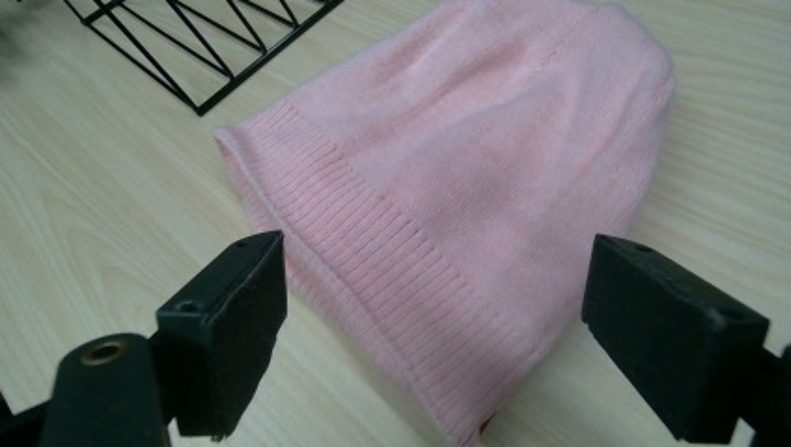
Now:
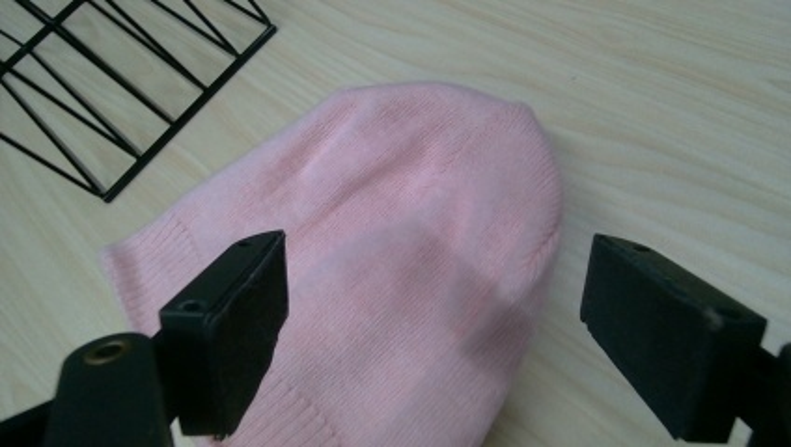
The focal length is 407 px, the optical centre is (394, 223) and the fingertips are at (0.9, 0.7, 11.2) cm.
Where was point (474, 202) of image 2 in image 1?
[574, 89]
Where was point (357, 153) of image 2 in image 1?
[466, 47]
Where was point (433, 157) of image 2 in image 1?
[536, 52]
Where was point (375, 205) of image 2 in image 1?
[481, 94]
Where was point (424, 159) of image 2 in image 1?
[527, 55]
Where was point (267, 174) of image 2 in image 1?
[381, 66]
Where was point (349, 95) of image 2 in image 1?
[458, 2]
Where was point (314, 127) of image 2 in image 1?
[425, 28]
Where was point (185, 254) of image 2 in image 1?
[302, 129]
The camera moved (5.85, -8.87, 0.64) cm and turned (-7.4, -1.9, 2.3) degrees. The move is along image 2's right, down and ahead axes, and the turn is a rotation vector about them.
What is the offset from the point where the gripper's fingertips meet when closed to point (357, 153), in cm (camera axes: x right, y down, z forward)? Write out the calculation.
Match in image 1: (466, 47)
Lens distortion: small
Without the rotation = (466, 47) rotated by (7.4, 1.9, -2.3) degrees = (477, -24)
Disparity in y = -24 - 153 = -177 px
Pixels from centre = -24 - 223 = -247 px
Depth = (focal length * move down - pixels from centre * move ahead) / disparity = (407 * (-8.87) - (-247) * 0.64) / (-177) = (-3610.09 - (-158.08)) / (-177) = -3452.01 / (-177) = 19.5 cm
Right of the camera = (x - centre x) * depth / focal length = (357 - 394) * 19.5 / 407 = -1.8 cm
Down from the camera = (y - centre y) * depth / focal length = (153 - 223) * 19.5 / 407 = -3.4 cm
From the fingertips = (right, down, depth) - fingertips = (-1.8, -3.4, 19.5) - (0.9, 0.7, 11.2) = (-2.7, -4.1, 8.3) cm
Between the fingers? no
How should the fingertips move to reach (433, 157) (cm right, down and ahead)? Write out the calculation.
Match in image 1: (536, 52)
Lens distortion: small
Without the rotation = (536, 52) rotated by (7.4, 1.9, -2.3) degrees = (553, -23)
Disparity in y = -23 - 157 = -180 px
Pixels from centre = -23 - 223 = -246 px
Depth = (focal length * move down - pixels from centre * move ahead) / disparity = (407 * (-8.87) - (-246) * 0.64) / (-180) = (-3610.09 - (-157.44)) / (-180) = -3452.65 / (-180) = 19.2 cm
Right of the camera = (x - centre x) * depth / focal length = (433 - 394) * 19.2 / 407 = 1.8 cm
Down from the camera = (y - centre y) * depth / focal length = (157 - 223) * 19.2 / 407 = -3.1 cm
From the fingertips = (right, down, depth) - fingertips = (1.8, -3.1, 19.2) - (0.9, 0.7, 11.2) = (0.9, -3.8, 8.0) cm
Between the fingers? no
